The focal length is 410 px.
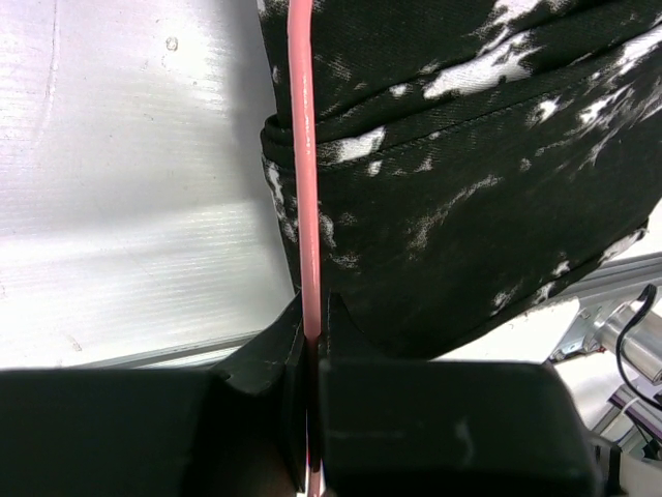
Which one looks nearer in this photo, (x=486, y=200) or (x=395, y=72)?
(x=395, y=72)

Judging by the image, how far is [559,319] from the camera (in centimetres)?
40.9

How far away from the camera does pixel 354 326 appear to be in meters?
0.10

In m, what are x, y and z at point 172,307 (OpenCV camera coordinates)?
(-0.079, 0.026, 0.197)

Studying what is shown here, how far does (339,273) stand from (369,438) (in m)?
0.16

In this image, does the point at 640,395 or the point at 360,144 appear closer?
the point at 360,144

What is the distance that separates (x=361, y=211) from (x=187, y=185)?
2.89 inches

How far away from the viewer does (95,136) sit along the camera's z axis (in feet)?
0.47

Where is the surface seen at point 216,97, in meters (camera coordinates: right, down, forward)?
(-0.045, -0.060, 0.155)

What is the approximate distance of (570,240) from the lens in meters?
0.27

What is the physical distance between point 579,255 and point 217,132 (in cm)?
25.1

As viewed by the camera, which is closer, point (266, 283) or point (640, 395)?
point (266, 283)

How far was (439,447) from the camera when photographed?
0.097 feet

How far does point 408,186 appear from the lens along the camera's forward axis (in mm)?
174

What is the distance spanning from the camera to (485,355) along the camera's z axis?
37.6 centimetres

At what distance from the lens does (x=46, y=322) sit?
171mm

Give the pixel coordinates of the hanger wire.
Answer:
(304,155)

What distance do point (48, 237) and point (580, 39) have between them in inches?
9.27
